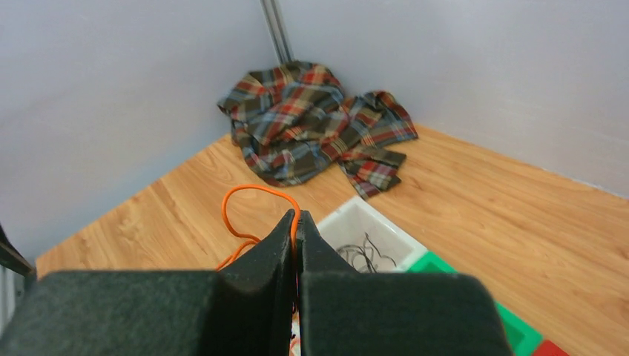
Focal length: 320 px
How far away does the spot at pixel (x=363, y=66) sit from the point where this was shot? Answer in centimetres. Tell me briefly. Measured from the camera, the spot at pixel (x=363, y=66) is 64.8 centimetres away.
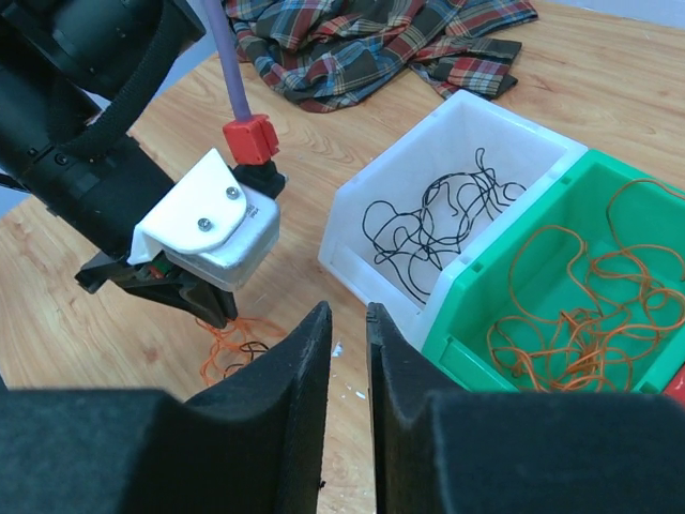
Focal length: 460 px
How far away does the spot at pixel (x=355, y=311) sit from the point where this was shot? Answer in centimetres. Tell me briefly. Measured from the camera, the spot at pixel (x=355, y=311) is 38.4 centimetres away.
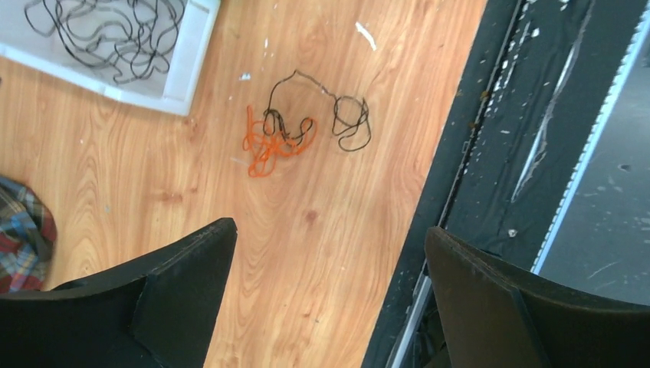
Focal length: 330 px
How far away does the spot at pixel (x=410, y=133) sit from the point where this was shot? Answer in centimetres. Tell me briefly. Measured from the camera, the spot at pixel (x=410, y=133) is 36.9 centimetres away.
